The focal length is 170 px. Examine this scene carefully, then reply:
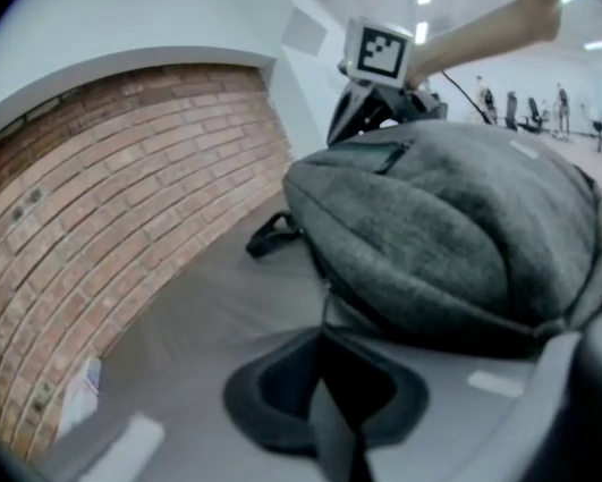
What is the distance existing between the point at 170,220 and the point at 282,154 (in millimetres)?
637

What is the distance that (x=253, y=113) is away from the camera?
70.4cm

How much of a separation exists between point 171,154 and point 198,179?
0.406 feet

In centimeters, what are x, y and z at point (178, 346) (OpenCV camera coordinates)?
(-19.0, 15.8, 20.8)

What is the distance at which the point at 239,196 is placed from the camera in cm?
66.3

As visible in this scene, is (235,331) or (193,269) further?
(193,269)

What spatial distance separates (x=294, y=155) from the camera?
0.931m

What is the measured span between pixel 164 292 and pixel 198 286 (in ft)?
0.557

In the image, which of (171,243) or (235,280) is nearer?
(235,280)

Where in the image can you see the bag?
(451, 225)

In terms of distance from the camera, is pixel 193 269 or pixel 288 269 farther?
pixel 193 269

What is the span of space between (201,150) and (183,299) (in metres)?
0.508

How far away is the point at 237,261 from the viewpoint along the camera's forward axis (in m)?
0.360

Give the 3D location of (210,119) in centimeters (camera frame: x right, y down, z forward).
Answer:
(-35.9, -46.8, 54.7)

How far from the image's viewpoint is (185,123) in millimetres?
476

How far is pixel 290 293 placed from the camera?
0.701ft

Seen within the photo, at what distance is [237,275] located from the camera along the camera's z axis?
1.017 feet

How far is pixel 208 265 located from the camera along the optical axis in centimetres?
41.0
